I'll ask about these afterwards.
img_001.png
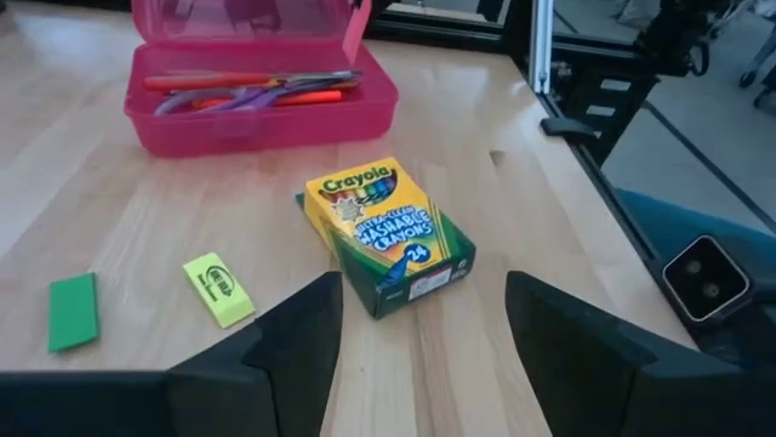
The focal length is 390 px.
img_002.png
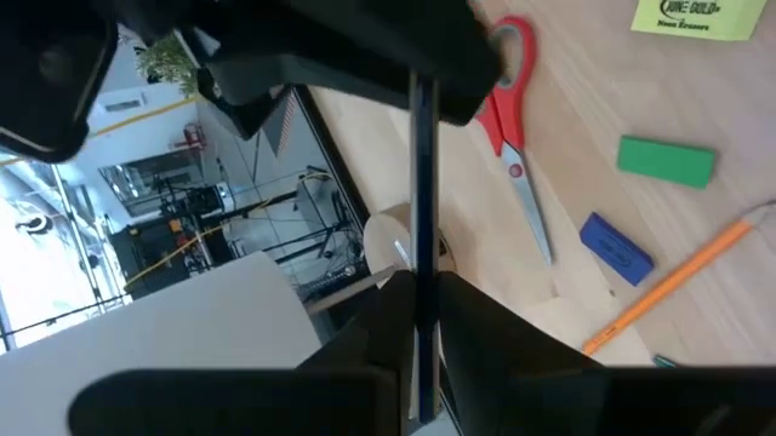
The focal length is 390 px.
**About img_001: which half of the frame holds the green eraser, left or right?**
left

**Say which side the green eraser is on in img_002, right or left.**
right

